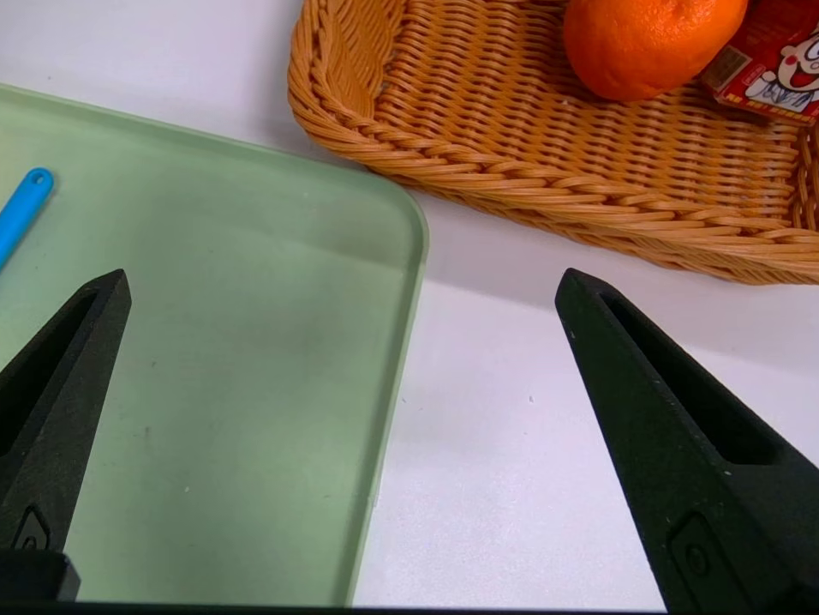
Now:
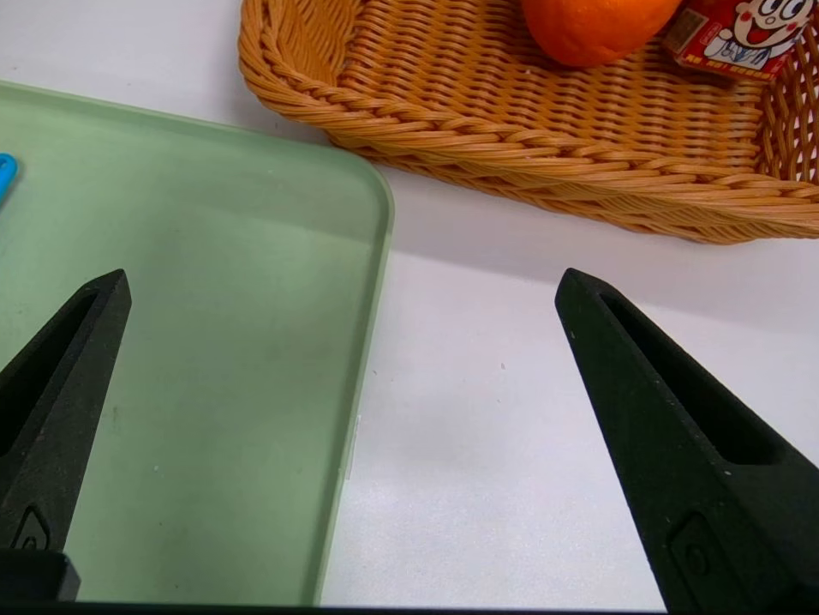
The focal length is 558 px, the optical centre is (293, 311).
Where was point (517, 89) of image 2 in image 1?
[553, 120]
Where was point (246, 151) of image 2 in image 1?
[281, 172]
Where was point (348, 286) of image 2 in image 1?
[380, 313]
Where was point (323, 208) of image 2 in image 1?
[357, 233]
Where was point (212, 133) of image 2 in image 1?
[249, 153]
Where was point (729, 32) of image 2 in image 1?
[773, 74]
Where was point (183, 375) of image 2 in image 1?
[215, 397]
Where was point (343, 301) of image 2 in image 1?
[374, 328]
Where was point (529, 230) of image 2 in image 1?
[561, 262]
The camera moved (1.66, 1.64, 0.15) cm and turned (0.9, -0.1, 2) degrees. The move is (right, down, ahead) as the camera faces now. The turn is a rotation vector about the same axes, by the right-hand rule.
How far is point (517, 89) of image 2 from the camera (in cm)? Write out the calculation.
In image 1: (553, 120)
Lens distortion: small
Without the rotation = (553, 120) rotated by (-0.9, 0.1, -2) degrees = (546, 121)
Shift in y = 121 − 89 = 32 px
Pixels from centre = 121 − 311 = -190 px
Depth = (focal length × move down − pixels from centre × move ahead) ÷ shift = (558 × 1.64 − (-190) × 0.15) ÷ 32 = (915.12 − (-28.5)) ÷ 32 = 943.62 ÷ 32 = 29.5 cm
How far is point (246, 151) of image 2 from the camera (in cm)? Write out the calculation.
In image 1: (281, 172)
Lens distortion: small
Without the rotation = (281, 172) rotated by (-0.9, 0.1, -2) degrees = (277, 182)
Shift in x = 277 − 246 = 31 px
Pixels from centre = 277 − 293 = -16 px
Depth = (focal length × move right − pixels from centre × move ahead) ÷ shift = (558 × 1.66 − (-16) × 0.15) ÷ 31 = (926.28 − (-2.4)) ÷ 31 = 928.68 ÷ 31 = 30.0 cm
